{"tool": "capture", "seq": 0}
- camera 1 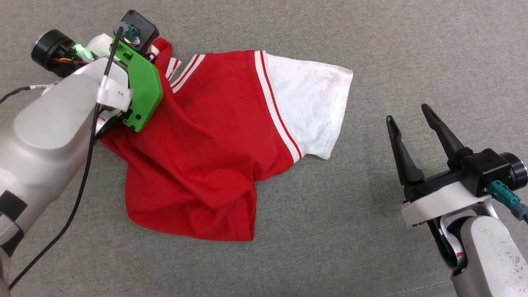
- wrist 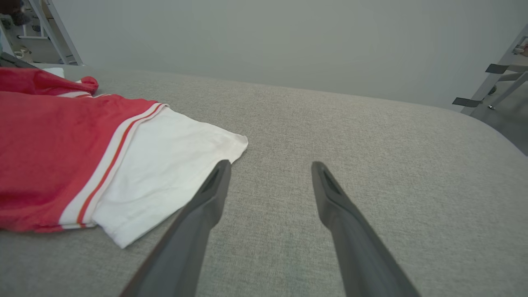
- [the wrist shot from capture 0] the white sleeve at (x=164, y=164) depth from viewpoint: 18.4 cm
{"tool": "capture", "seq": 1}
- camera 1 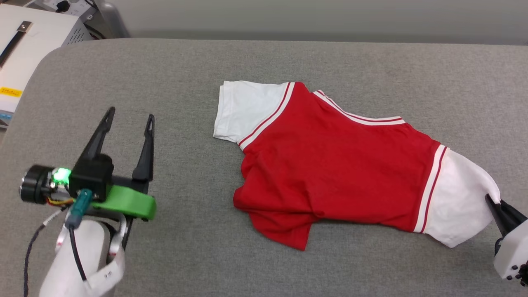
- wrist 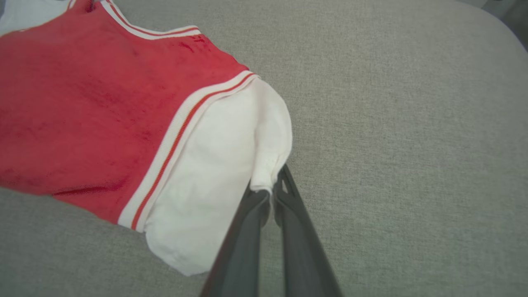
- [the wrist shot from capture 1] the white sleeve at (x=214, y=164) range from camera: 13.8 cm
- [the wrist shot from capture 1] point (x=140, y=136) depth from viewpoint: 16.0 cm
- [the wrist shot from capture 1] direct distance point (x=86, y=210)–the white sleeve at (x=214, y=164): 10.7 cm
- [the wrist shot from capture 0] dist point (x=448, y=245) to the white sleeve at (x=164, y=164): 24.3 cm
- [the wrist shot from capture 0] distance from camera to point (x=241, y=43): 52.7 cm
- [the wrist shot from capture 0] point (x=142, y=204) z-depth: 15.3 cm
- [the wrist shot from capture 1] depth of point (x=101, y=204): 14.1 cm
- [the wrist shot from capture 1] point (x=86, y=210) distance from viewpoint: 14.8 cm
